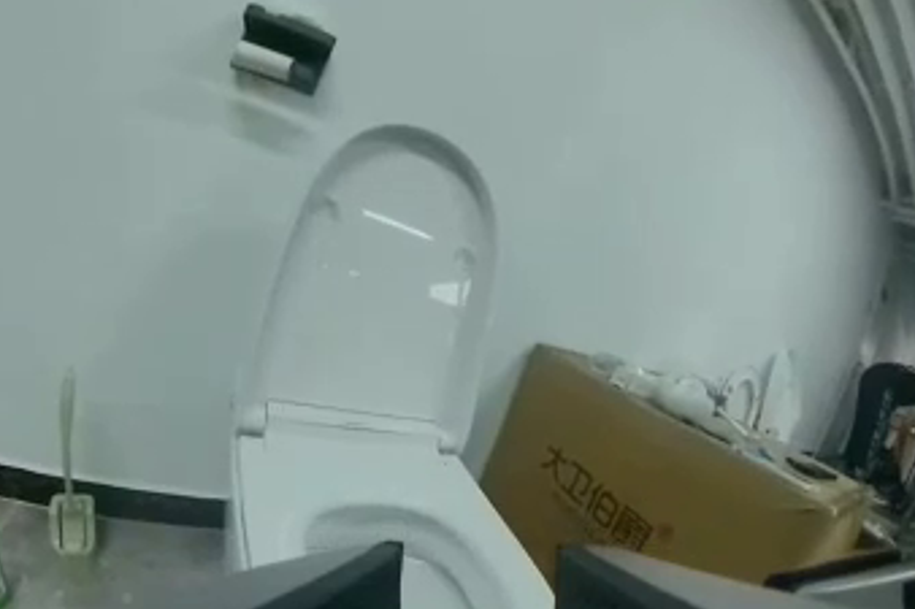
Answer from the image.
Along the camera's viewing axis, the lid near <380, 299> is 660 millimetres out.
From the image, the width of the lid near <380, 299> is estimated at 357 millimetres.
